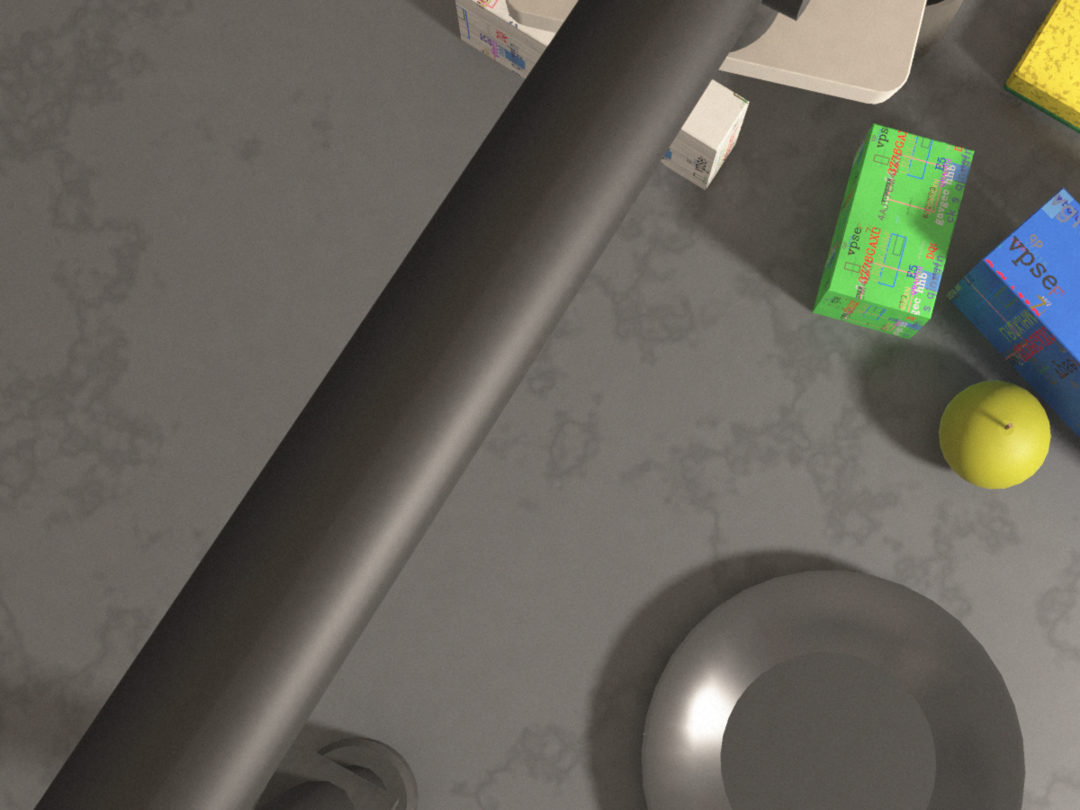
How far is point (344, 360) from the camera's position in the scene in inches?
17.04

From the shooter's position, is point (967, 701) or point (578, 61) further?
point (967, 701)

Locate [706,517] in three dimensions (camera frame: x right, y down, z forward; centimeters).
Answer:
(9.8, 6.7, 109.3)

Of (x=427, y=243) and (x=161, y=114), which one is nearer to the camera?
(x=427, y=243)

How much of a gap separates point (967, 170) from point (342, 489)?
2.365ft

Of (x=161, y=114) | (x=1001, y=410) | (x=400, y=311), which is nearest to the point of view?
(x=400, y=311)

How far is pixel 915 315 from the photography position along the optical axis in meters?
1.047

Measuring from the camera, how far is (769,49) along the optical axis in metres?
0.636

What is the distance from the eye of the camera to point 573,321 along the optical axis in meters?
1.112

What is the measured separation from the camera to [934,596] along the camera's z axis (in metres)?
1.085

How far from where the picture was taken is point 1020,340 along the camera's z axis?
1061 mm

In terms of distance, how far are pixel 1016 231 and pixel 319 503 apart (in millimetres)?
692

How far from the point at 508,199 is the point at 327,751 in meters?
0.659

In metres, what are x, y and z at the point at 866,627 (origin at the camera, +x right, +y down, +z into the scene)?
(0.189, 0.129, 1.072)

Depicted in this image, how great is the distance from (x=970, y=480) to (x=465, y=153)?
0.359m

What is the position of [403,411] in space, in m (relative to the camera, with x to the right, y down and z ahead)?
(-0.031, 0.002, 0.421)

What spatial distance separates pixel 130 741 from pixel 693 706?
699 millimetres

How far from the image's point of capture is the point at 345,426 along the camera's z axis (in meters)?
0.420

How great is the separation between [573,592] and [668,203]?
0.242m

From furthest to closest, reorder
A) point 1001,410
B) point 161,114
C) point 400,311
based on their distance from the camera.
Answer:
1. point 161,114
2. point 1001,410
3. point 400,311

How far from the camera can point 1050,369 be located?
1.054 m

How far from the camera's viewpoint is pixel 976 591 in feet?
3.561
